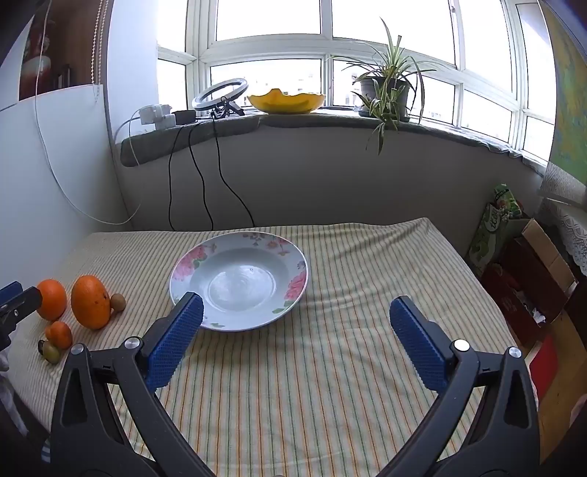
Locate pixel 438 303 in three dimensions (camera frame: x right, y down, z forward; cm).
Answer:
(19.0, 9.6, 24.5)

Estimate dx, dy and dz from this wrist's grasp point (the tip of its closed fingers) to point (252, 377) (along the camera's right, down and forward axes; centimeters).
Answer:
(-4.1, 10.3, 5.2)

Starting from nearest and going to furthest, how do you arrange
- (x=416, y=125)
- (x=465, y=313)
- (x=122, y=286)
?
1. (x=465, y=313)
2. (x=122, y=286)
3. (x=416, y=125)

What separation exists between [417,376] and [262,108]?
57.0cm

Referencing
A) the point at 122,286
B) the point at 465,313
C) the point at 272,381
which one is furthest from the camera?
the point at 122,286

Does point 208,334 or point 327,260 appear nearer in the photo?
point 208,334

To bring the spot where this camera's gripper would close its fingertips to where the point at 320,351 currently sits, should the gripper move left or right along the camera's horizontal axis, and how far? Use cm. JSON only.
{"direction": "right", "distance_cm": 2.5}

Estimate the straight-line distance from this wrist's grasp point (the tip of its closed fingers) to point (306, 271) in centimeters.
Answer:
14.0

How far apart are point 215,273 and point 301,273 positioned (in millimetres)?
123

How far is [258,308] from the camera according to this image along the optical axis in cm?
24.8

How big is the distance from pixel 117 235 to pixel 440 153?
82.2 cm

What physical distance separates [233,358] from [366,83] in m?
0.589

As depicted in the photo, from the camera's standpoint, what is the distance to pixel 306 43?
86.9 centimetres

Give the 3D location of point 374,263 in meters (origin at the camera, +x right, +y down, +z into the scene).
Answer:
(0.120, 0.048, 0.322)

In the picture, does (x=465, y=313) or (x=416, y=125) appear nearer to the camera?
(x=465, y=313)

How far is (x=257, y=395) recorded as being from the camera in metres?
0.165

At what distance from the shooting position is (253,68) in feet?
3.245

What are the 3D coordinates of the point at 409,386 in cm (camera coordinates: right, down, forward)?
(11.1, 15.1, 15.9)

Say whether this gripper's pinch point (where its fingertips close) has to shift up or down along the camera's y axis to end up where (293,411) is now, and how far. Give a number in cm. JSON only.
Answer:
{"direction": "down", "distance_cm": 12.1}

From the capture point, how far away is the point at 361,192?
54.9 centimetres

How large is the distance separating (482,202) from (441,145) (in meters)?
0.283

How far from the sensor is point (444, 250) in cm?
32.6

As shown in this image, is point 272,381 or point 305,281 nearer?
point 272,381

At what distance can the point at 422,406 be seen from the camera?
0.453 ft

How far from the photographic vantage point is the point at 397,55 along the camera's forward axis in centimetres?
41.7

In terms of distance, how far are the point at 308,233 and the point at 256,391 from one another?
0.889ft

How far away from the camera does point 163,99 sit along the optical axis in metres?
0.773
